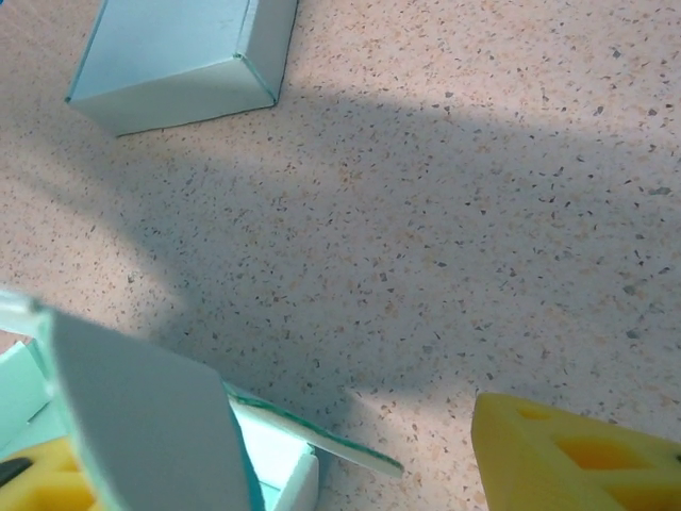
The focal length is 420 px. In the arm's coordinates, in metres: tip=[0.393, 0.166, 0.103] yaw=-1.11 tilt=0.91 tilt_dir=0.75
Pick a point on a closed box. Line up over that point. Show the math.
Closed box: at (181, 53)
Where the gripper would land: (424, 423)
Gap right in the picture: about -0.123 m
Gap up in the picture: about 0.212 m
Picture right, in the arm's axes = (cos(yaw), sin(yaw)) = (cos(-1.11), sin(-1.11)) = (0.445, -0.896)
Picture up, in the arm's axes = (-sin(yaw), cos(yaw)) = (0.896, 0.445)
Move = gap right * picture right + gap up * picture up = -0.123 * (0.445, -0.896) + 0.212 * (0.896, 0.445) = (0.135, 0.205) m
Goal = tip + move = (0.393, 0.166) + (0.135, 0.205) = (0.528, 0.371) m
Distance to move = sqrt(0.135^2 + 0.205^2) = 0.245 m
Lined up to begin with (within 0.02 m)? 0.245 >= 0.02, so no
